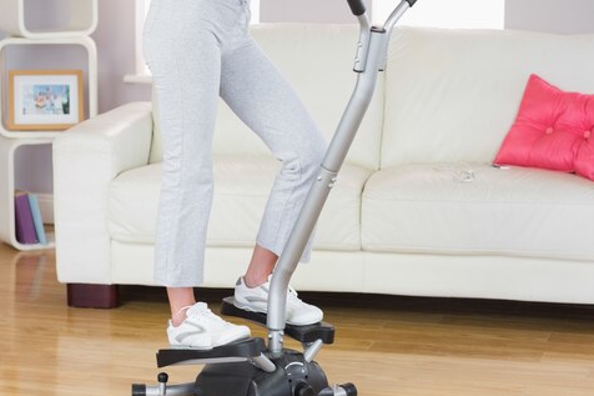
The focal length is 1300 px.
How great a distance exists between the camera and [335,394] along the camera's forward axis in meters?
3.17

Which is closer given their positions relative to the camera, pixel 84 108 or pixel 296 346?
pixel 296 346

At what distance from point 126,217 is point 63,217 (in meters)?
0.22

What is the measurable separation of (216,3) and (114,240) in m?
1.40

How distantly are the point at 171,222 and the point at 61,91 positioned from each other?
246 cm

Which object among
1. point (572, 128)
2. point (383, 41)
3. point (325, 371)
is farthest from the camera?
point (572, 128)

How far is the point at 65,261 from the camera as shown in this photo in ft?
13.6

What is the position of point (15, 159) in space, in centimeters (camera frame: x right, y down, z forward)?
(-124, -17, 568)

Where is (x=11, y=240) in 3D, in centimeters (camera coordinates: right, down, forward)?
(-112, 17, 506)

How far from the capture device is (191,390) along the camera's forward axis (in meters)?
3.22

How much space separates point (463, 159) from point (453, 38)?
46cm

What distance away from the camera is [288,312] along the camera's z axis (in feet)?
10.4

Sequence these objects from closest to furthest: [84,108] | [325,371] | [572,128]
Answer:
1. [325,371]
2. [572,128]
3. [84,108]

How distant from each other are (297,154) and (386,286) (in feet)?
3.45

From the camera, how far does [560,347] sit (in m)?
3.78

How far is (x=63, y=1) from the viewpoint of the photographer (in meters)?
5.63

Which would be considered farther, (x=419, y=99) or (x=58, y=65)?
(x=58, y=65)

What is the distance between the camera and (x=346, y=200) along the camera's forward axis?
3958mm

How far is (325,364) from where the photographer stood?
355cm

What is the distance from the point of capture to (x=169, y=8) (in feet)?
9.41

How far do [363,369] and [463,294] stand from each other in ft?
1.86

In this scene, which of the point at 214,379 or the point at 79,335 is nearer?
the point at 214,379

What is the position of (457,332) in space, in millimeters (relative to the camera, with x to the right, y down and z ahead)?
(486, 409, 3953)
